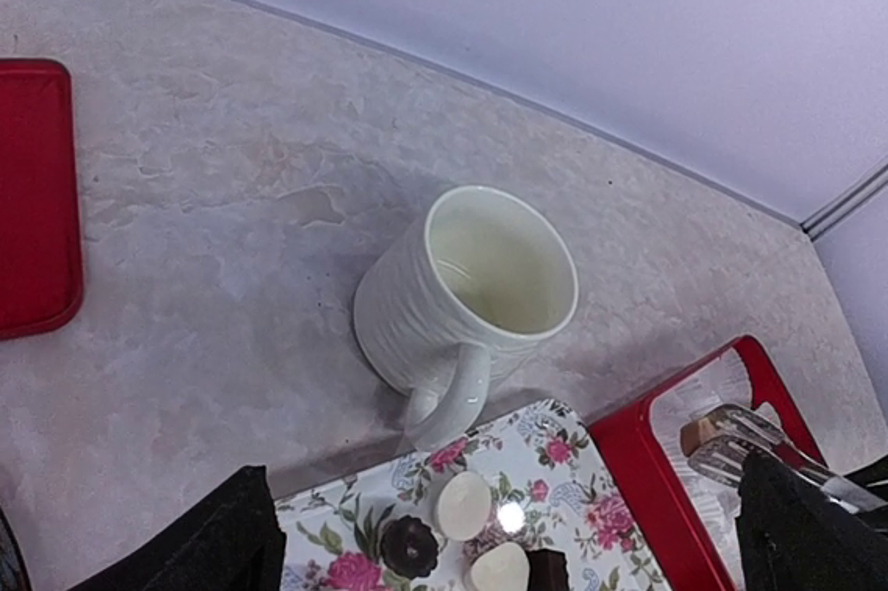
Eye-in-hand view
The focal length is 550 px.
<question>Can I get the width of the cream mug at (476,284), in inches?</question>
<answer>about 3.4 in</answer>
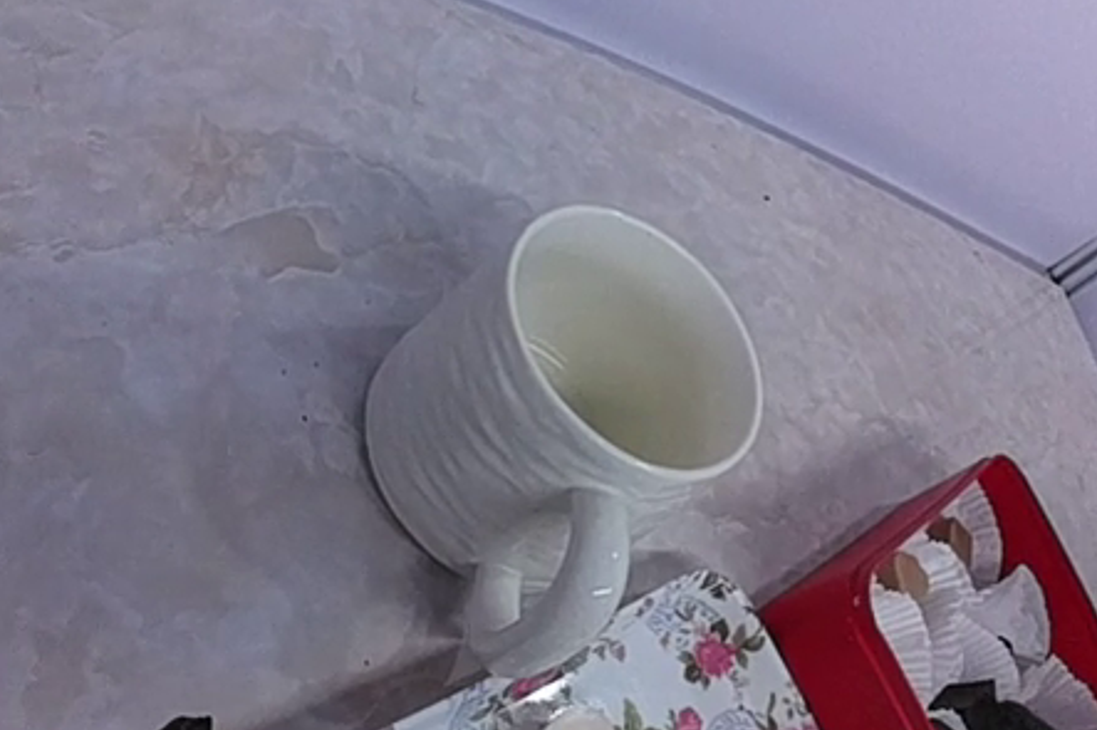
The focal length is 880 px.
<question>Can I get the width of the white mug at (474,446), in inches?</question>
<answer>about 3.3 in</answer>
